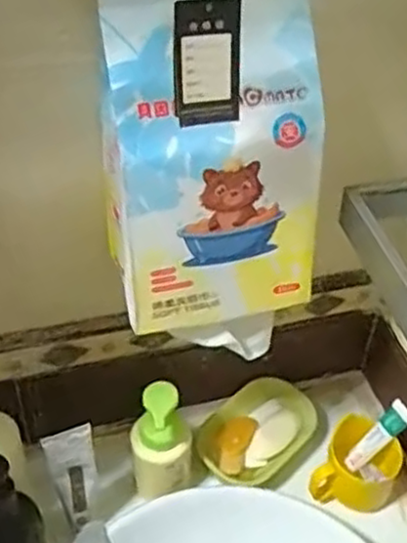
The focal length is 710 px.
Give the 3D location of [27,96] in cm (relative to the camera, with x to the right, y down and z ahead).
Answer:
(-14.1, -14.1, 56.7)

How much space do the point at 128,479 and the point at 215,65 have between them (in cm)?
54.9

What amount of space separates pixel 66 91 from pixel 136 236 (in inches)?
5.35

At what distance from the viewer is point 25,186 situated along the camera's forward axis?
25.41 inches

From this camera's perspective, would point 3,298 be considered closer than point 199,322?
No

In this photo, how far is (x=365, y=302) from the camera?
2.793 feet

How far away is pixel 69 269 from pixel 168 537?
0.30 meters

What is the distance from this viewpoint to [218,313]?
624 mm

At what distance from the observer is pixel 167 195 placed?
20.84 inches

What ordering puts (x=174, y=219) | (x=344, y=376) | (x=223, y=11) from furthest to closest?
(x=344, y=376) > (x=174, y=219) > (x=223, y=11)

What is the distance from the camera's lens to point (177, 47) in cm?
41.4

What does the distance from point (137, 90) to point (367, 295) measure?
447 mm

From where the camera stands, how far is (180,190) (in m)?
0.53

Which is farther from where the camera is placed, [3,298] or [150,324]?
[3,298]

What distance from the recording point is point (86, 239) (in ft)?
2.30

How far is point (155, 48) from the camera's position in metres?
0.49

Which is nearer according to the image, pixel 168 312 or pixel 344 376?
pixel 168 312

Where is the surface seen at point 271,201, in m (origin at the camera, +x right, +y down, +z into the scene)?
(0.055, -0.056, 0.564)

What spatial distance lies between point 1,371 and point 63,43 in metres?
0.38

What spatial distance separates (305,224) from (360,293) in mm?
276

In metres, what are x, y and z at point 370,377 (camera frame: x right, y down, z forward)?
(0.223, 0.140, 0.952)

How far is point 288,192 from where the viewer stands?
1.856 ft

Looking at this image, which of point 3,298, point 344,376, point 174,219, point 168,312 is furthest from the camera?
point 344,376
